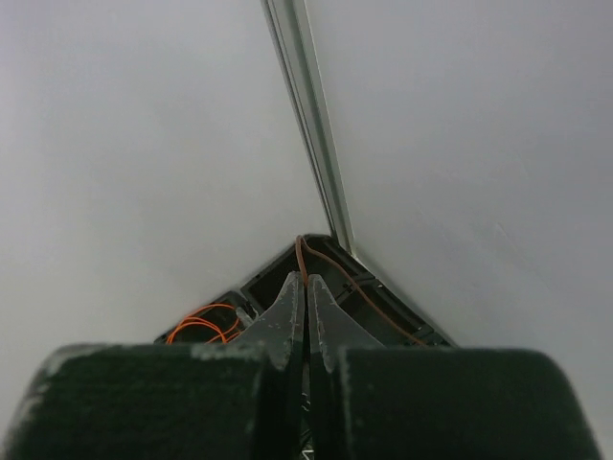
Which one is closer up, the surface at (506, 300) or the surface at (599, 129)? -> The surface at (599, 129).
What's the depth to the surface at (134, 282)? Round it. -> 48 centimeters.
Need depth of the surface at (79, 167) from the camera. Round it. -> 35 centimeters.
